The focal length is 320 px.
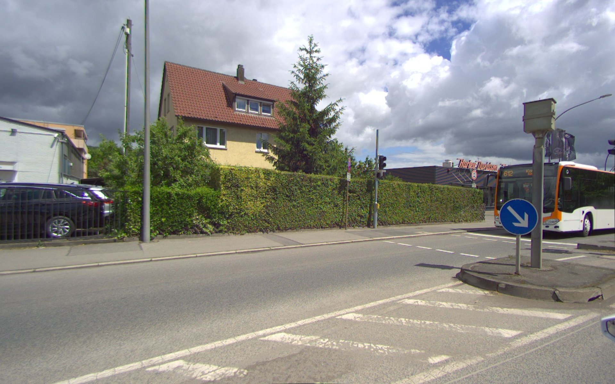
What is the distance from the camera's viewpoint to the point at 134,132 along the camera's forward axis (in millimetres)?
10091

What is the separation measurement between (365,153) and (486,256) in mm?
19557

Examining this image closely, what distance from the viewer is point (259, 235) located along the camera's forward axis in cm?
1030

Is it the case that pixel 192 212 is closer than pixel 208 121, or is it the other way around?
pixel 192 212

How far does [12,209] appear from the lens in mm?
8101

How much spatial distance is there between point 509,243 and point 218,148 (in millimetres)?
19107

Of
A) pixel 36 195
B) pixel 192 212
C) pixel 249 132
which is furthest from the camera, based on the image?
pixel 249 132

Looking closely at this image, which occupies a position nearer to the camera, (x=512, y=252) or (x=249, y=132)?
(x=512, y=252)

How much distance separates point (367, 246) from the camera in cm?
919

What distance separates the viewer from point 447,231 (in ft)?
43.0

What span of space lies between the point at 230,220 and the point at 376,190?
698cm

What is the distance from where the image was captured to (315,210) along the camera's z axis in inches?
488

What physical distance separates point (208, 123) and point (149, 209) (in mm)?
14993

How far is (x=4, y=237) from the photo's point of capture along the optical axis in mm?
8130

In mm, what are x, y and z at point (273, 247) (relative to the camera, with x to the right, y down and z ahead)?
(-1035, 1430, 8859)

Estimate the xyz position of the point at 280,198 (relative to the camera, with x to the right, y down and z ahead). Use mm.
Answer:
(-1054, 139, 11463)

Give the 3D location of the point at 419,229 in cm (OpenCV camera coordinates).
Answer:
(457, 143, 1317)

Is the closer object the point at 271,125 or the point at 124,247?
the point at 124,247

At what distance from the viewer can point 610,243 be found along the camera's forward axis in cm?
897

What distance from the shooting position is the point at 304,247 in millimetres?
8817

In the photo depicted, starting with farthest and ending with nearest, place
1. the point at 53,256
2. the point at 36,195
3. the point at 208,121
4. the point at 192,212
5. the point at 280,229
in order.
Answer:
1. the point at 208,121
2. the point at 280,229
3. the point at 192,212
4. the point at 36,195
5. the point at 53,256

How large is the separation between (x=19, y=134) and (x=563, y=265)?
3148cm

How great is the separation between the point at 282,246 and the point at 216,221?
2.66m
